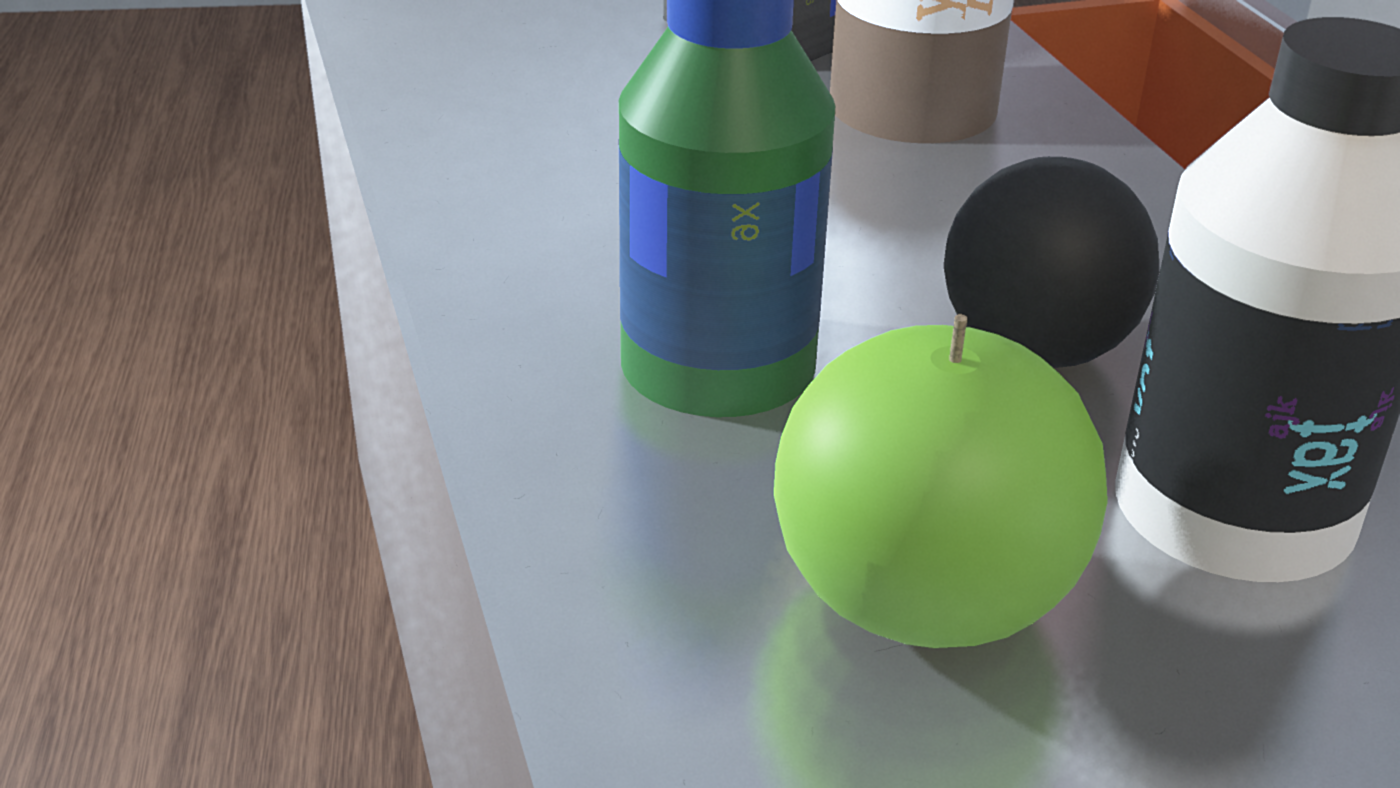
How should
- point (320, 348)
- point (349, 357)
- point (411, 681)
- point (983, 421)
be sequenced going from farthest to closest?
point (320, 348)
point (349, 357)
point (411, 681)
point (983, 421)

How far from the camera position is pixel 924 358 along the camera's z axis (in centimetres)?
33.6

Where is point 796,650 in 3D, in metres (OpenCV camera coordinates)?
(0.021, 0.056, 0.358)

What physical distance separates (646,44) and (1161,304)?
0.30m

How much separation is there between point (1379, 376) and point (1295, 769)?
8.5 cm

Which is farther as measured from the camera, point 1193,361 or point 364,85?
point 364,85

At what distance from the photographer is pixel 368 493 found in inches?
30.43

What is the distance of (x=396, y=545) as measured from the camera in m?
0.63

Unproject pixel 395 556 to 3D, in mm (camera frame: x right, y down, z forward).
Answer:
(-120, 64, 646)

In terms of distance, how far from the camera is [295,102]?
1.14 m

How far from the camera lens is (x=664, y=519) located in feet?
1.29

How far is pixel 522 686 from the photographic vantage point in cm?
34.7

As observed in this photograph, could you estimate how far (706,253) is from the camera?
400 mm

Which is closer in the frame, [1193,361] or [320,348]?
[1193,361]

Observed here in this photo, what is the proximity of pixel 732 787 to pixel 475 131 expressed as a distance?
301mm

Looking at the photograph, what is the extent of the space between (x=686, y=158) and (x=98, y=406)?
0.56 meters

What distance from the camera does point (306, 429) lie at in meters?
0.83
